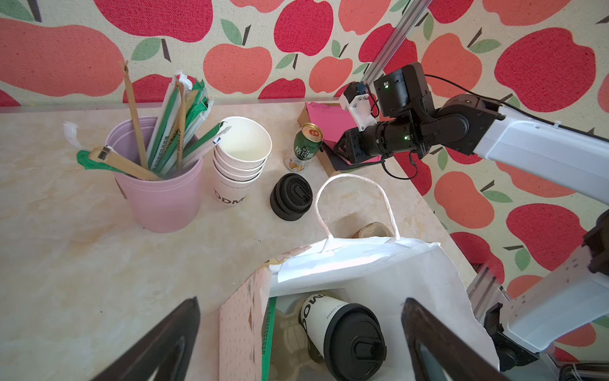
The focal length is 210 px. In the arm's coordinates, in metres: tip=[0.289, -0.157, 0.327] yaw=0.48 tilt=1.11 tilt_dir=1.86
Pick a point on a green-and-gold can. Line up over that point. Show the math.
Green-and-gold can: at (309, 137)
Where the gripper would land: (261, 322)
Gap right in the picture ≈ 0.107 m
Gap up in the picture ≈ 0.344 m
Picture right, in the arm's axes = (cos(yaw), sin(yaw)) = (cos(0.48), sin(0.48)) = (0.887, 0.462)
Picture up, in the arm's axes = (-sin(yaw), cos(yaw)) = (-0.462, 0.887)
Move = gap right × picture right + gap up × picture up = 0.107 × (0.887, 0.462) + 0.344 × (-0.462, 0.887) = (-0.064, 0.355) m
Target = tip + move = (0.289, -0.157) + (-0.064, 0.355) = (0.225, 0.198) m
Length of the move = √((-0.064)² + 0.355²) = 0.361 m
Lined up before moving (within 0.02 m)? 0.361 ≥ 0.02, so no
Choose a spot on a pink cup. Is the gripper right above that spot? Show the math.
Pink cup: at (166, 203)
Where the gripper would land: (261, 322)
Gap right in the picture ≈ -0.117 m
Gap up in the picture ≈ 0.143 m
Picture right, in the arm's axes = (cos(yaw), sin(yaw)) = (cos(0.48), sin(0.48)) = (0.887, 0.462)
Picture up, in the arm's axes = (-sin(yaw), cos(yaw)) = (-0.462, 0.887)
Move = gap right × picture right + gap up × picture up = -0.117 × (0.887, 0.462) + 0.143 × (-0.462, 0.887) = (-0.170, 0.073) m
Target = tip + move = (0.289, -0.157) + (-0.170, 0.073) = (0.119, -0.084) m
Length of the move = √((-0.170)² + 0.073²) = 0.185 m
Lined up (within 0.02 m)? 0.185 ≥ 0.02, so no
